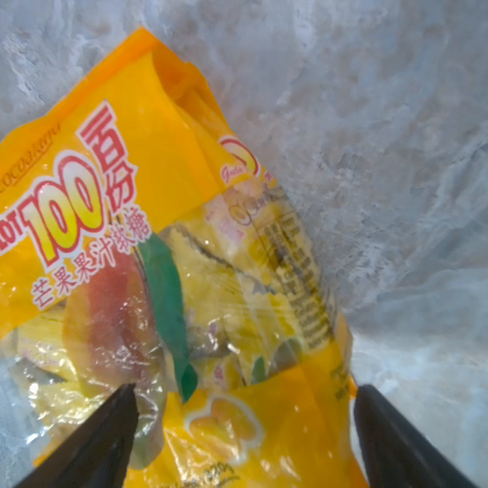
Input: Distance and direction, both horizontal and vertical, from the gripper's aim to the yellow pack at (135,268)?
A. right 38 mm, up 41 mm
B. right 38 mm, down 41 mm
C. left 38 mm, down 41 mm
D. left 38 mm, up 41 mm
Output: D
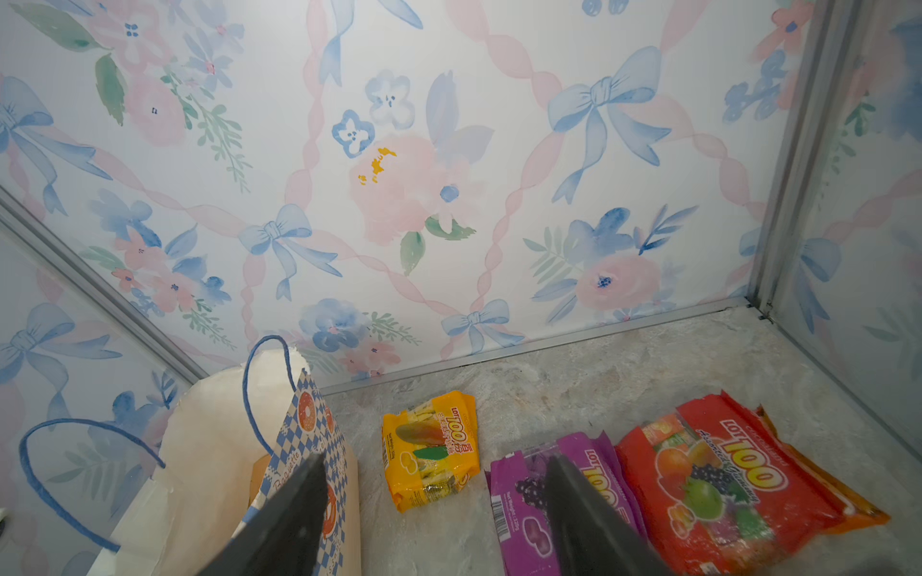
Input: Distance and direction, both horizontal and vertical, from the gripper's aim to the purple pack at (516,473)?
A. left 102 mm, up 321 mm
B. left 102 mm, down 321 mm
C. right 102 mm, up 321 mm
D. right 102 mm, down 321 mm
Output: D
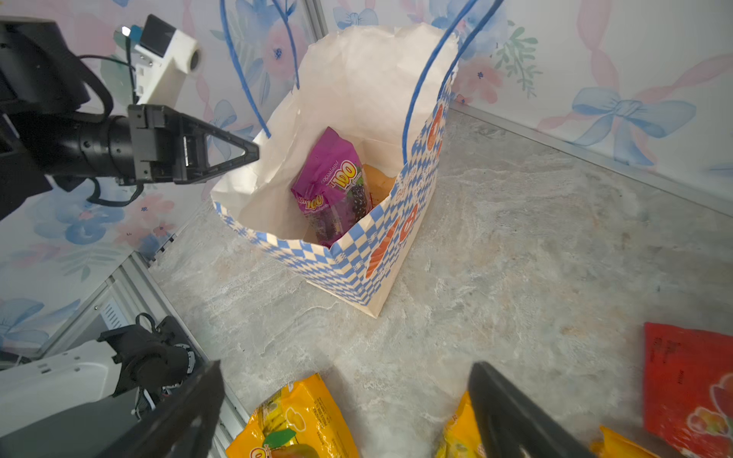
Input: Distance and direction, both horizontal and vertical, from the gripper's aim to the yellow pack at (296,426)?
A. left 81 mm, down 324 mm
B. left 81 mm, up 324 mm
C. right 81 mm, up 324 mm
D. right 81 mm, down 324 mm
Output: A
